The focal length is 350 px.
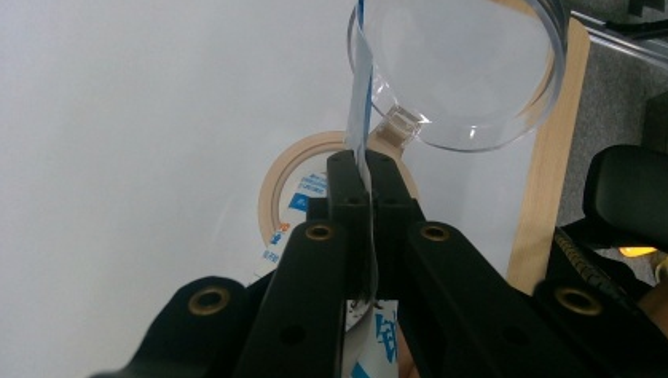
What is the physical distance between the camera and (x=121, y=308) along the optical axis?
0.231 m

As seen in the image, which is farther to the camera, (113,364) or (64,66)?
(64,66)

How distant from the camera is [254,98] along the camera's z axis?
0.894ft

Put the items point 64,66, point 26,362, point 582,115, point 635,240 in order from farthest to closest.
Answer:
point 582,115 → point 635,240 → point 64,66 → point 26,362

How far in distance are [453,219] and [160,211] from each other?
0.722ft

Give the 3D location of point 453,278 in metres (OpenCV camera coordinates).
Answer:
(0.022, 0.017, 0.064)

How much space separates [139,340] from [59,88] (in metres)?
0.194

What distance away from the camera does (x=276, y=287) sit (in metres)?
0.062

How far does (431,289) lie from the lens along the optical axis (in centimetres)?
6.6

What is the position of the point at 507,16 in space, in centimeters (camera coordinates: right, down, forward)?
(15.9, -15.8, 31.4)

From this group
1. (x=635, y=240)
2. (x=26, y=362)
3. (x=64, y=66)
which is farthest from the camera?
(x=635, y=240)

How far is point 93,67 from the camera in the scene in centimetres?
26.3

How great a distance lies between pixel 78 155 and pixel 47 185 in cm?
2.9

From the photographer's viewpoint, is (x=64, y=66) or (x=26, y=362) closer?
(x=26, y=362)

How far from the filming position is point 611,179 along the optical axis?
0.318 m

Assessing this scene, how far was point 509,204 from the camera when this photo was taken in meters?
0.280

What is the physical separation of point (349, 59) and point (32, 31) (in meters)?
0.246

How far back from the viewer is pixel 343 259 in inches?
2.79

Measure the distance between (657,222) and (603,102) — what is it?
99.3 cm

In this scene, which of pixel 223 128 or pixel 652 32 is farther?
pixel 652 32

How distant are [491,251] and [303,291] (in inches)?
9.74

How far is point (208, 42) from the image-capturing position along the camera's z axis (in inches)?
10.94

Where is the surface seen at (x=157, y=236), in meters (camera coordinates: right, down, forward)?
(-0.125, 0.034, 0.243)
